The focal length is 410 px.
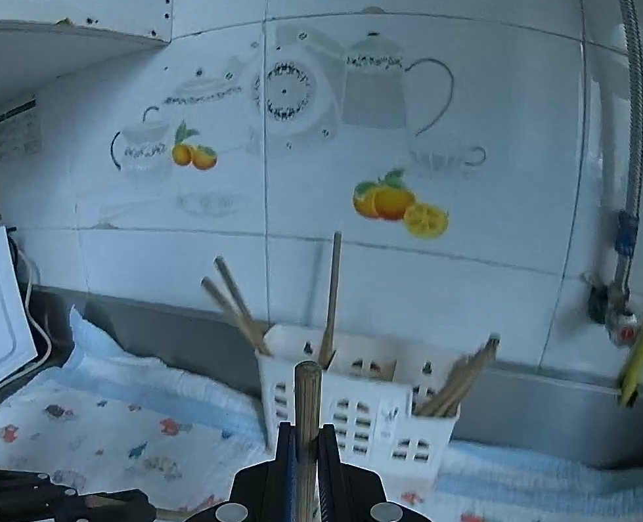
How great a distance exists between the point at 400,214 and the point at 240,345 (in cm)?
25.2

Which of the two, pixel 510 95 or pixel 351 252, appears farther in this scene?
pixel 351 252

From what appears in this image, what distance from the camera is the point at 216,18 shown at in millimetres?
401

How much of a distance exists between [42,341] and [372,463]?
0.617 metres

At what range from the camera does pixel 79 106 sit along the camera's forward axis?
0.486 meters

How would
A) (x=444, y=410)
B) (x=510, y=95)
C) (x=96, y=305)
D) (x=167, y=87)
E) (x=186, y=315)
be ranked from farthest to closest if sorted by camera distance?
(x=96, y=305)
(x=186, y=315)
(x=167, y=87)
(x=510, y=95)
(x=444, y=410)

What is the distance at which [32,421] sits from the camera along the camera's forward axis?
422mm

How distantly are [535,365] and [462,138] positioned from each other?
259 millimetres

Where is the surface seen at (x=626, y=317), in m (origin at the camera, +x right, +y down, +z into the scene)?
(0.284, 0.037, 0.295)

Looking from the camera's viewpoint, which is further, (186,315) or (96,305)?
(96,305)

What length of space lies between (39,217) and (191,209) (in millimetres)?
335

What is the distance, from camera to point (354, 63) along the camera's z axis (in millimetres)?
379

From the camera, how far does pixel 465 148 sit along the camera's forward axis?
37.2cm

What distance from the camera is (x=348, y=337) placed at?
398 millimetres

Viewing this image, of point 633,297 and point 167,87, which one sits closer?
point 633,297

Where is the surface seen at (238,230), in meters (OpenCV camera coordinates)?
(-0.097, -0.038, 0.472)

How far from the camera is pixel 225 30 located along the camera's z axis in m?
0.403

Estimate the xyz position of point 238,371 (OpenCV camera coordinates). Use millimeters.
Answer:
(-108, 141, 503)

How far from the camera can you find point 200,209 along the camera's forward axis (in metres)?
0.478

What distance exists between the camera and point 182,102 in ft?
1.453

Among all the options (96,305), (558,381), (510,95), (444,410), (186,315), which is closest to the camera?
(444,410)

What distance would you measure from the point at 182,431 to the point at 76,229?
1.176 feet

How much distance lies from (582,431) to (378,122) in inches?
16.31
